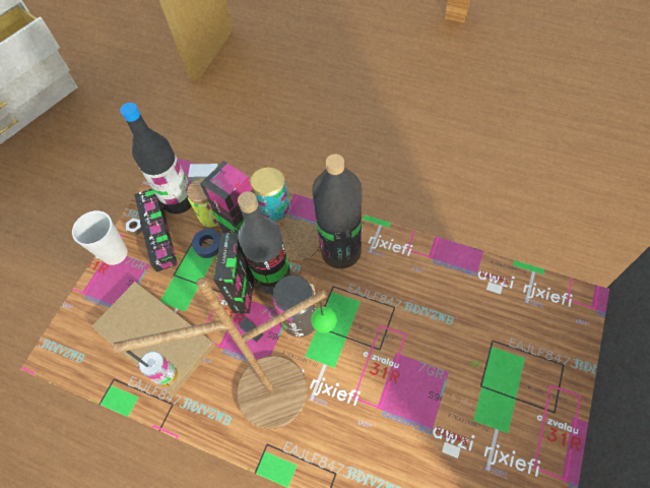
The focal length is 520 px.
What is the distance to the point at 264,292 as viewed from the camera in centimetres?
108.4

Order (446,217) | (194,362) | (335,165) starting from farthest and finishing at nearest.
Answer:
(446,217)
(194,362)
(335,165)

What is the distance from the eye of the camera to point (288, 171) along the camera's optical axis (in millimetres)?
2157

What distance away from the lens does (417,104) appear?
228.8 cm

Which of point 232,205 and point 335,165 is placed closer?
point 335,165

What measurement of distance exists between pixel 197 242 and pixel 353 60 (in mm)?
1615

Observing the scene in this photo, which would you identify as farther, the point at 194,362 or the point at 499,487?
the point at 194,362

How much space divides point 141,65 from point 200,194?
1730 millimetres

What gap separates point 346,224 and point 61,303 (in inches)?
56.62

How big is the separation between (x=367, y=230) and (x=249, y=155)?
1.196m

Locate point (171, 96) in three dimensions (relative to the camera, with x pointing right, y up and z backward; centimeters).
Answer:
(-70.7, 67.9, -240.0)

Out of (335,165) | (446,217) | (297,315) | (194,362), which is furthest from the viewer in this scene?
(446,217)

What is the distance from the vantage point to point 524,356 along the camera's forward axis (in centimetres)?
99.1

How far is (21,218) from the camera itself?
2125 mm

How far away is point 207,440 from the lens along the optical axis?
0.953 metres

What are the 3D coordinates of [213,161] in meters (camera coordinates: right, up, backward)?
(-0.470, 0.350, -2.205)

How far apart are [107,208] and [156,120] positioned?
48.0cm

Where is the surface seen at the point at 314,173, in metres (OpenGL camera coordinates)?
(-0.044, 0.290, -2.144)

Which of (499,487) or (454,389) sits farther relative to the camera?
(454,389)

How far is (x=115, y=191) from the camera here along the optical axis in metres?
2.160

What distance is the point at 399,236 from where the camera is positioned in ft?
3.708

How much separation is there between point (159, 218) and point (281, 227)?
0.875 ft

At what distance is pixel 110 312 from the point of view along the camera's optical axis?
105.8cm
